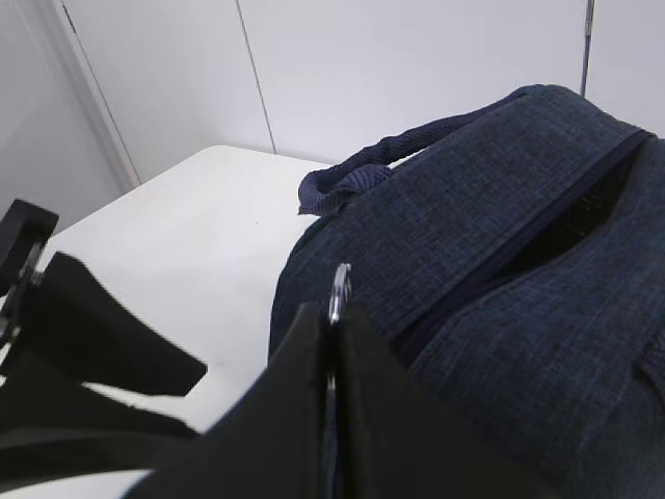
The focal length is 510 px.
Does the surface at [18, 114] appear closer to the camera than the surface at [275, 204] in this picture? No.
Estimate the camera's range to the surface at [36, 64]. Around 86.1 cm.
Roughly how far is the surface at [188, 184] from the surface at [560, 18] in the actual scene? Roughly 54.9 cm.
